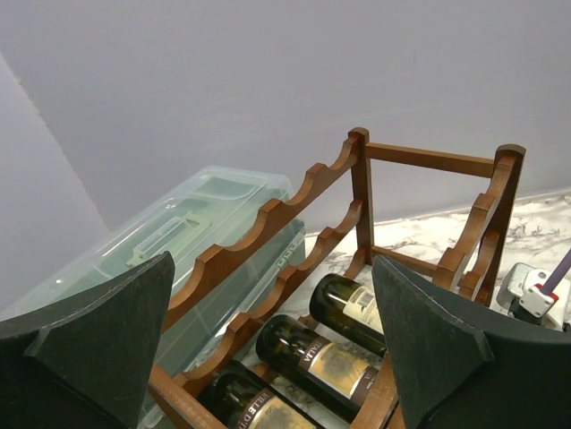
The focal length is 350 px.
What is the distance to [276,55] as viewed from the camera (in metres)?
0.59

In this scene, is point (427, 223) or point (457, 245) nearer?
point (457, 245)

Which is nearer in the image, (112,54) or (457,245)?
(457,245)

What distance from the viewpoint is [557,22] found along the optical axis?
581 mm

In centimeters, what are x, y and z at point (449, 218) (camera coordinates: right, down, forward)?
(35.1, 0.8, 74.3)

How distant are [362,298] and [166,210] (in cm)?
32.4

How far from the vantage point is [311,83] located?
0.62 metres

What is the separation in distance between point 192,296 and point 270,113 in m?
0.40

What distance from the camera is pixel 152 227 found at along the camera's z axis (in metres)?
0.52

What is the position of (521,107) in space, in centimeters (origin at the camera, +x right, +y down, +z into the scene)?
(44.8, -20.3, 65.8)

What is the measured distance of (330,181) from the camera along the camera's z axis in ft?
1.61

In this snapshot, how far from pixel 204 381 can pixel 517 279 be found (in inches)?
13.11

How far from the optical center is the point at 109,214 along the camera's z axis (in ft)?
2.44

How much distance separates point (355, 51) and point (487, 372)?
61.7cm

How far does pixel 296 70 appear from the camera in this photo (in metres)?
0.61

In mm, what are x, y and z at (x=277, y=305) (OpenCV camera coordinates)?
(-10, 122, 467)

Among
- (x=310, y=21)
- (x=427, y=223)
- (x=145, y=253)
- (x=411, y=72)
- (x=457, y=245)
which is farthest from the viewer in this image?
(x=427, y=223)

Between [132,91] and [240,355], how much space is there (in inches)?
18.77

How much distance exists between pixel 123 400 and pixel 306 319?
1.530 feet

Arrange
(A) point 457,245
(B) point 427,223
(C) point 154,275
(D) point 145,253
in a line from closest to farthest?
(C) point 154,275, (A) point 457,245, (D) point 145,253, (B) point 427,223

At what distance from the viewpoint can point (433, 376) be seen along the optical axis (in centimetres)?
8.7

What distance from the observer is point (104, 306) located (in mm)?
93

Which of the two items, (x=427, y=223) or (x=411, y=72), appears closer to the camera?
(x=411, y=72)
